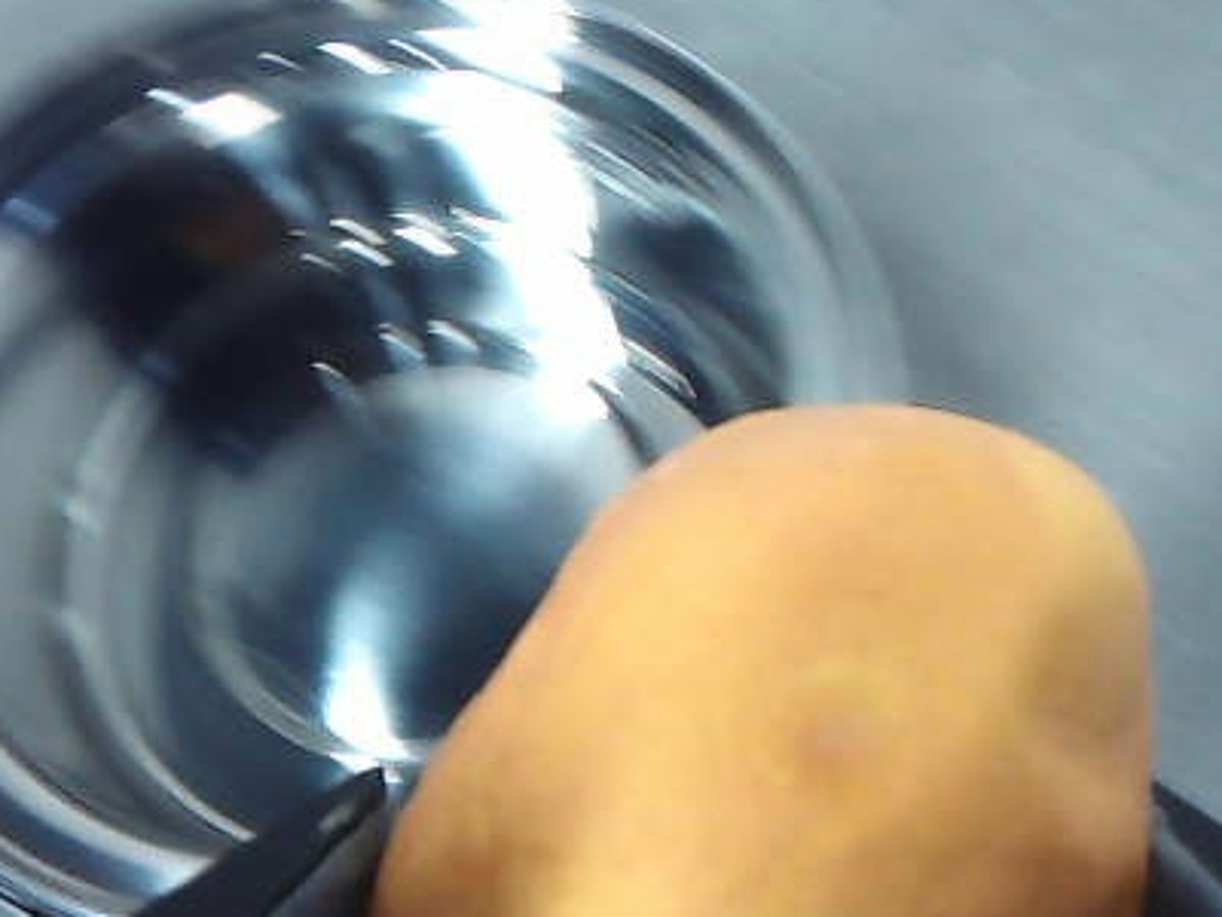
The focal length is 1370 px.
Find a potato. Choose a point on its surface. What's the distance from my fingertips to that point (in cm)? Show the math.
Where the fingertips would meet: pixel (744, 802), depth ≈ 13.4 cm
Potato: pixel (771, 860), depth ≈ 9.7 cm
Forward = object depth - fingertip depth = 9.7 - 13.4 = -3.7 cm
Right of the fingertips ≈ 0.2 cm
Down from the fingertips ≈ -0.3 cm
Straight-line distance = √(forward² + right² + down²) = √((-3.7)² + 0.2² + (-0.3)²) = 3.7 cm
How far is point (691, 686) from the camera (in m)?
0.103
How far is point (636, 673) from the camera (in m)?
0.106
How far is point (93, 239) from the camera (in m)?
0.349
